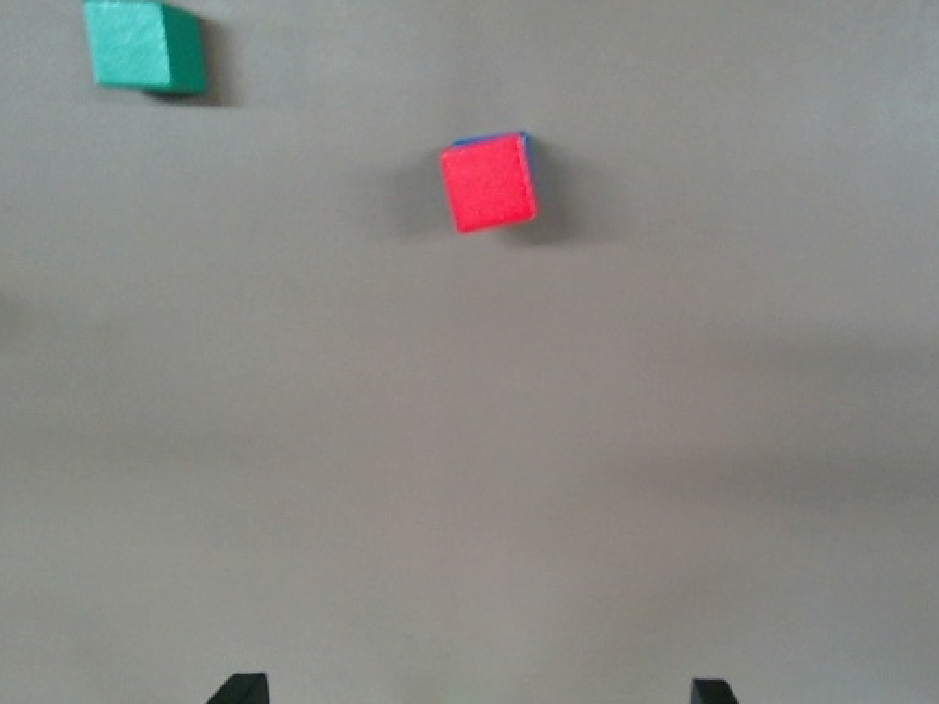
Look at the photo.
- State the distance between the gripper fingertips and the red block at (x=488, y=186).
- Close to 35.5 centimeters.
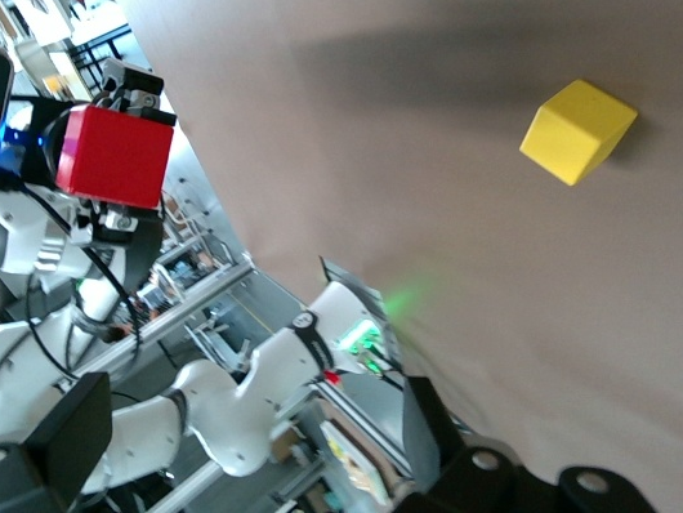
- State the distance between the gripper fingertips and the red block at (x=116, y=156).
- Close to 19.1 centimeters.
